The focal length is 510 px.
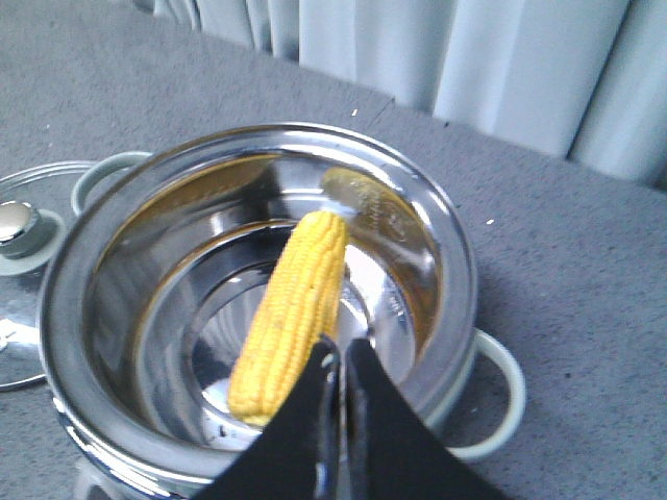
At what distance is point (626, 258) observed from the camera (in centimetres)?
45.1

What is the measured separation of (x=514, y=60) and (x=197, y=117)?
0.34 metres

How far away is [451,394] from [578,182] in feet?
1.12

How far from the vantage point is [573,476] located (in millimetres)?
338

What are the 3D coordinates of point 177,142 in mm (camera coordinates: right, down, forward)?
(-175, -106, 562)

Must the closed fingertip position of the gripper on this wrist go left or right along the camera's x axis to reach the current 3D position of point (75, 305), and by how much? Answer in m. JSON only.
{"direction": "left", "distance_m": 0.143}

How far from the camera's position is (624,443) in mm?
352

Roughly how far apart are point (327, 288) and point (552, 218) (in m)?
0.26

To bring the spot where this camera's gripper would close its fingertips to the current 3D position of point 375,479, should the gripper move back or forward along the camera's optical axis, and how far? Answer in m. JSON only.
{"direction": "back", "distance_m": 0.051}

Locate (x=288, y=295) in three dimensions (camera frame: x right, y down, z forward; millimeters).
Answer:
(-31, 35, 320)

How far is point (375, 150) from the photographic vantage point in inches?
13.77

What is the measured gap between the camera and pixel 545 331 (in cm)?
40.7

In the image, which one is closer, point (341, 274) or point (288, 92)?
point (341, 274)

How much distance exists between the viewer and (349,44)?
0.58 metres

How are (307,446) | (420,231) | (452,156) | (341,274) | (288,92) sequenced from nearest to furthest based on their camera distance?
(307,446) → (420,231) → (341,274) → (452,156) → (288,92)

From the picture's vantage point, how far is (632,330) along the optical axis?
406 millimetres

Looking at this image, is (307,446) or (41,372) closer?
(307,446)

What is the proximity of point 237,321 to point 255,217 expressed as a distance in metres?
0.08

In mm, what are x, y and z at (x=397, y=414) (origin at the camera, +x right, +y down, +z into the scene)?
(10, 28, 83)

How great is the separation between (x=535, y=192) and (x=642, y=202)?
9.9 centimetres

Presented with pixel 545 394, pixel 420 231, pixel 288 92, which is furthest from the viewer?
pixel 288 92

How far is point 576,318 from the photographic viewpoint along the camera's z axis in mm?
415

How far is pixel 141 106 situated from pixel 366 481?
2.006ft

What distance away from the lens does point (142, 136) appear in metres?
0.57

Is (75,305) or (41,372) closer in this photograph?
(75,305)

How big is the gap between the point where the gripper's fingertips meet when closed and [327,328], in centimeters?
20.2

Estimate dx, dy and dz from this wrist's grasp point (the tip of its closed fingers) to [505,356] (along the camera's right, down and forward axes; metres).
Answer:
(0.086, 0.029, 0.147)
